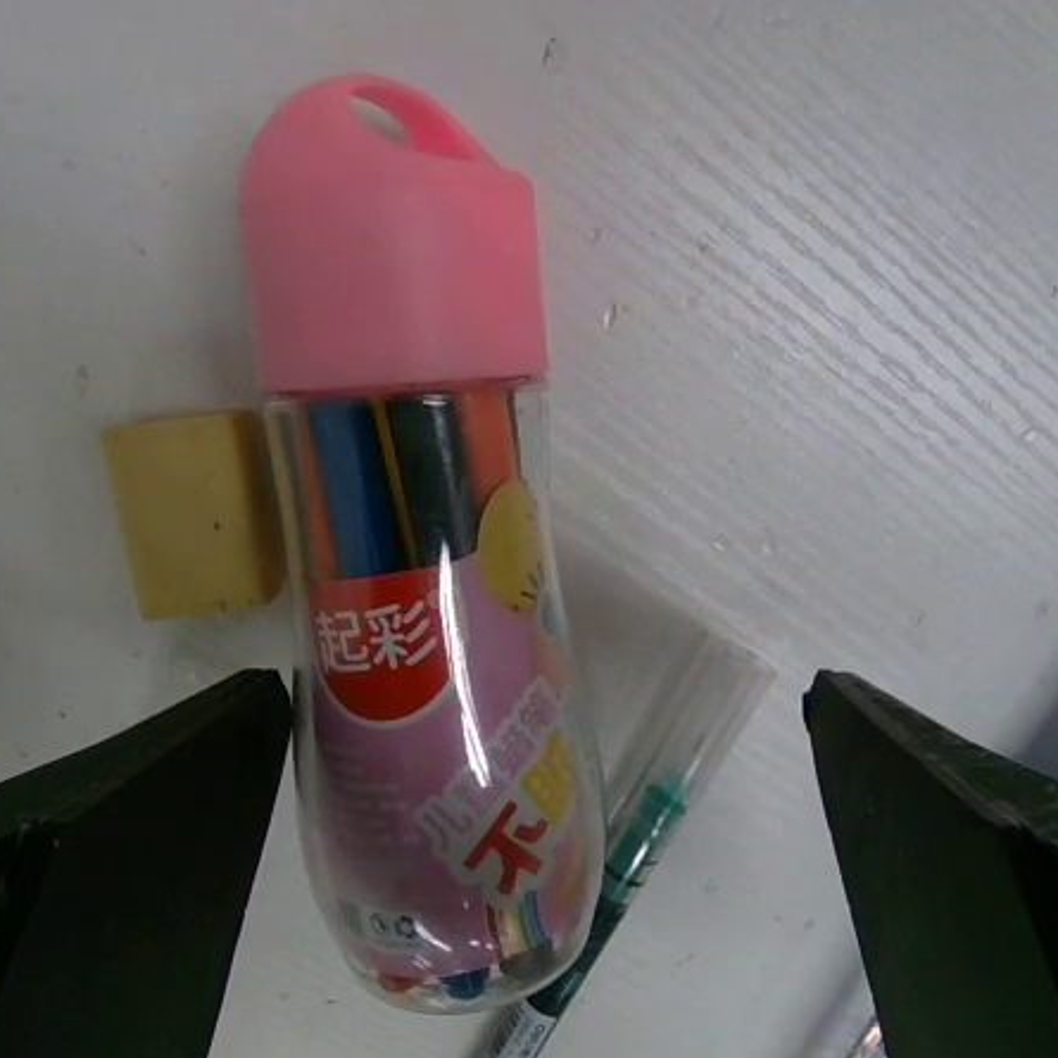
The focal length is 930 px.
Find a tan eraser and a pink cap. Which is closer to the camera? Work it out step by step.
Tan eraser: pixel (196, 512), depth ≈ 14.9 cm
Pink cap: pixel (393, 274), depth ≈ 11.6 cm
Comparison: 11.6 < 14.9
Answer: pink cap
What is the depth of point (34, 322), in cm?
14.9
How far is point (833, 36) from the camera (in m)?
0.148
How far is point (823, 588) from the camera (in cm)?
17.3
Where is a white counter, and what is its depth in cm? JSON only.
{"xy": [956, 286], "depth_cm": 16.1}
